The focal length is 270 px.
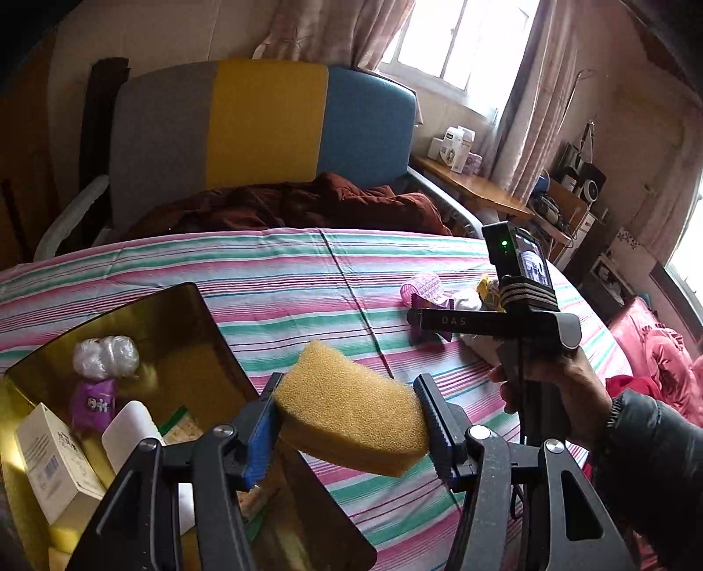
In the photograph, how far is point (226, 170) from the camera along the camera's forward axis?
714mm

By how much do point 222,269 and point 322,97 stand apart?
749mm

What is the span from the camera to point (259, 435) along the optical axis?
0.077 meters

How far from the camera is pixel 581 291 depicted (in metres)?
1.703

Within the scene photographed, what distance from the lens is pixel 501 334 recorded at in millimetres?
175

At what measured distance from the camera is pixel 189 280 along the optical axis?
29.8 cm

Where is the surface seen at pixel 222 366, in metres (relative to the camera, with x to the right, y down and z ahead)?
(-0.120, 0.055, 0.231)

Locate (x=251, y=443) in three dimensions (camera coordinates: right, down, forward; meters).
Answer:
(-0.029, 0.040, 0.069)

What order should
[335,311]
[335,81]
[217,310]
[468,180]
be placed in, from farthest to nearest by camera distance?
[468,180], [335,81], [335,311], [217,310]

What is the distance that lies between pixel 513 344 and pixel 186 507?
247mm

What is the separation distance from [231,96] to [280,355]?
827mm

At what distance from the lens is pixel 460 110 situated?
110.5 centimetres

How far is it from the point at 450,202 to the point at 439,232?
326 millimetres

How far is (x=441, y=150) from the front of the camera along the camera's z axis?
45.22 inches

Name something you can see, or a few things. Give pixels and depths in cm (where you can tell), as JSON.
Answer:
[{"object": "yellow sponge", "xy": [352, 417], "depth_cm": 9.6}, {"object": "gold-lined box", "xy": [207, 325]}, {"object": "clear plastic wad", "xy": [106, 356]}, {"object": "purple packet", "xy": [95, 404]}, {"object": "white carton", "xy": [57, 457]}, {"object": "chair", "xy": [264, 128], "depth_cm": 68.2}]

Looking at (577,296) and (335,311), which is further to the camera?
(577,296)

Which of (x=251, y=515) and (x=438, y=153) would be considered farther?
(x=438, y=153)

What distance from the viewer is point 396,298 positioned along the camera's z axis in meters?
0.363
